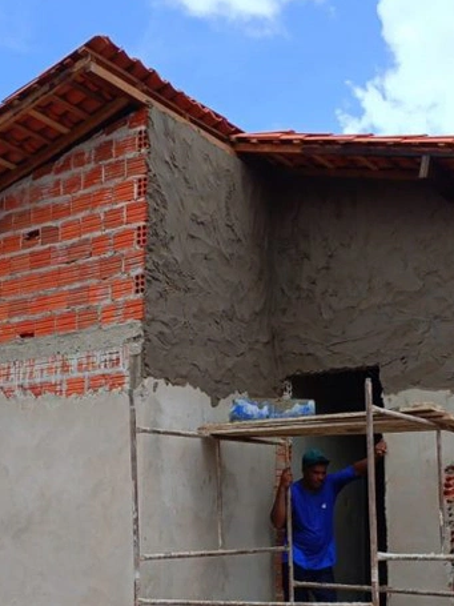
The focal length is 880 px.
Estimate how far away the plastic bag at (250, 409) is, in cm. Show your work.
Opposite edges: (230, 410), (271, 410)
Actual size ≈ 30.8 cm
Size in the image = 271 − 230 = 41 px
Depth = focal length × actual size ÷ size in the image = 880 × 30.8 ÷ 41 = 661.1 cm
